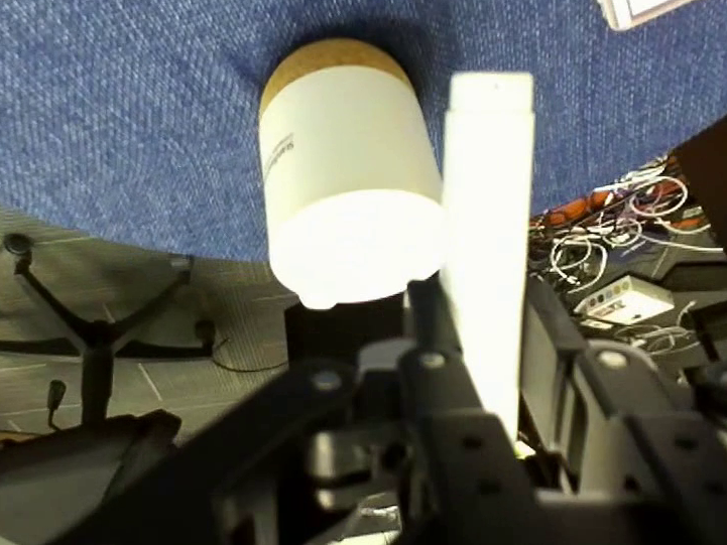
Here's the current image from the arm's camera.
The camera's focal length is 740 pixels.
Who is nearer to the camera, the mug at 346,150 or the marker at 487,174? the marker
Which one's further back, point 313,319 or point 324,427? point 313,319
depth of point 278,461 102 mm
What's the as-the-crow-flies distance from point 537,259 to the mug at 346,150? 1794 mm
